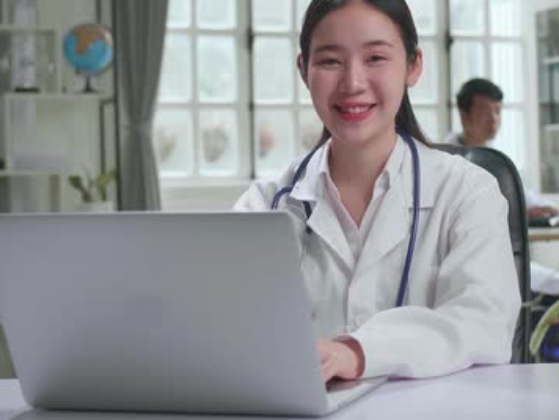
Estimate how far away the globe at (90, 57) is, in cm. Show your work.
Opposite edges: (87, 22), (87, 92)
Real span ≈ 32.2 cm
Apparent span = 92 - 22 = 70 px
Focal length ≈ 1130 px
Distance from the camera = focal length × real span / apparent span = 1130 × 32.2 / 70 = 519.8 cm
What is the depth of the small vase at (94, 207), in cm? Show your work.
Opposite edges: (77, 207), (114, 206)
Real span ≈ 16.8 cm
Apparent span = √((114 - 77)² + (207 - 206)²) = 37 px
Distance from the camera = focal length × real span / apparent span = 1130 × 16.8 / 37 = 513.1 cm
